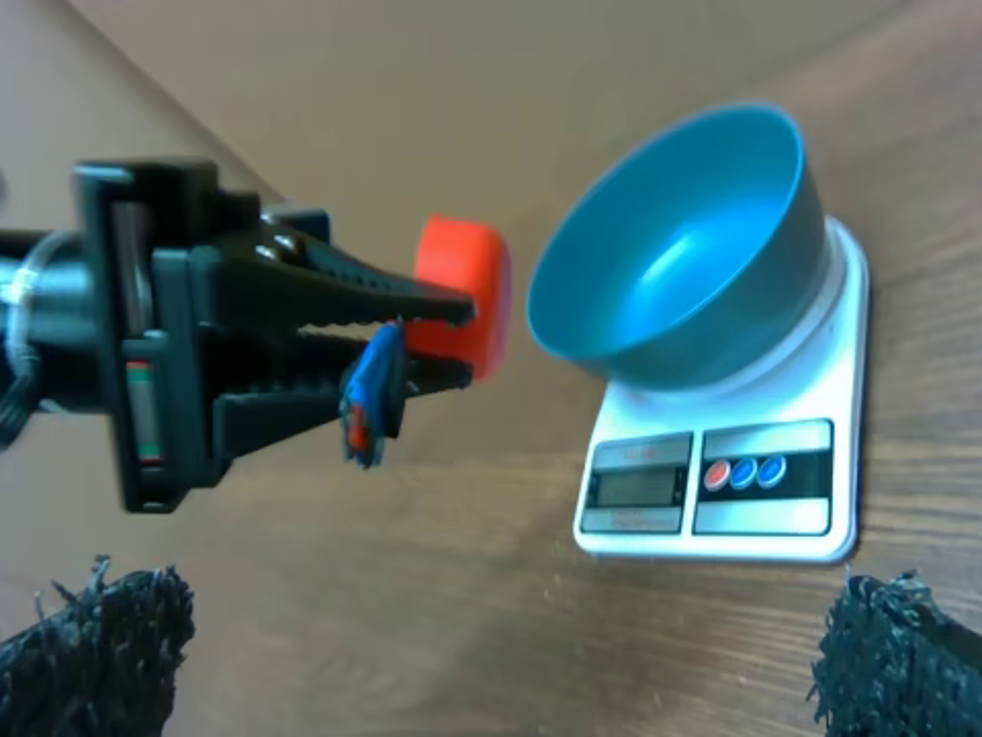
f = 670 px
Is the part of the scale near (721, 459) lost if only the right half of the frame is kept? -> No
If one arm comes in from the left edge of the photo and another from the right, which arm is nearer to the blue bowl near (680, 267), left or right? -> Right
